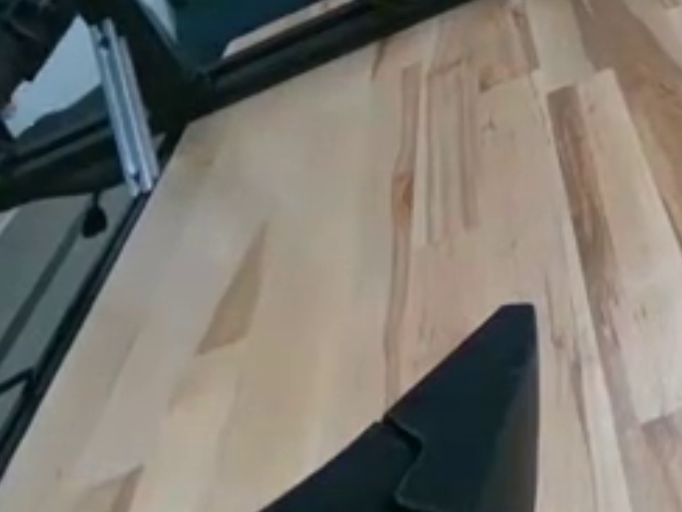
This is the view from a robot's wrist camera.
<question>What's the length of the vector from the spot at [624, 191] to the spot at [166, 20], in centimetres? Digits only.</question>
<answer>60.4</answer>
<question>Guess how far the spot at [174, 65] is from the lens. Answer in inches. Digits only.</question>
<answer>32.0</answer>
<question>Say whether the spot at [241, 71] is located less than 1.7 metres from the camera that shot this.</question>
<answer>yes</answer>
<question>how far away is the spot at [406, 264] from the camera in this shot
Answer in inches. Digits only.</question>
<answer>18.8</answer>
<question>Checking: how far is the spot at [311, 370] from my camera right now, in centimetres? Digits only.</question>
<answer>44.7</answer>
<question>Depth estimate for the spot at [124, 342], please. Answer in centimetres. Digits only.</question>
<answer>57.1</answer>
